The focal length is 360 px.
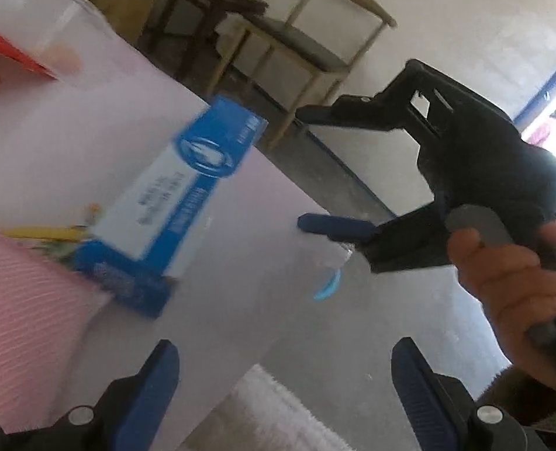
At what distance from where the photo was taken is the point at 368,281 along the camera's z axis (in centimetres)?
116.6

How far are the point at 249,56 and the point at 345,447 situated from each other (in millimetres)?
1857

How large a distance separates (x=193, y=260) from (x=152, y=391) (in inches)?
4.52

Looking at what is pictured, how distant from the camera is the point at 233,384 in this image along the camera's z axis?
6.29 inches

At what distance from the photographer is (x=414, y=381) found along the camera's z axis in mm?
90

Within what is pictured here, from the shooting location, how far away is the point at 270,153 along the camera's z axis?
4.595 feet

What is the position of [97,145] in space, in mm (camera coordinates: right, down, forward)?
(-123, -57, 221)

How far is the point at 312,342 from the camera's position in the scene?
0.86m

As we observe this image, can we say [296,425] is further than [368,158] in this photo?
No

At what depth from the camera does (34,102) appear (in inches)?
8.45

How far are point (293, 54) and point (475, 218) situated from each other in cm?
116.8

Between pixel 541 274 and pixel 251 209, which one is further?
pixel 251 209

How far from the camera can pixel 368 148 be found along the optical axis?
5.231 ft

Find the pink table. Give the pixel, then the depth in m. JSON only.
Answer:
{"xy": [10, 158], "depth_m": 0.172}

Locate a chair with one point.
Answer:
(314, 41)

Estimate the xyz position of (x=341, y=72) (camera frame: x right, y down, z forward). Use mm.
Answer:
(241, -594, 1288)

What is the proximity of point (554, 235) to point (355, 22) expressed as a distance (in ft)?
5.31

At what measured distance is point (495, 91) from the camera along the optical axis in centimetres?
127.0
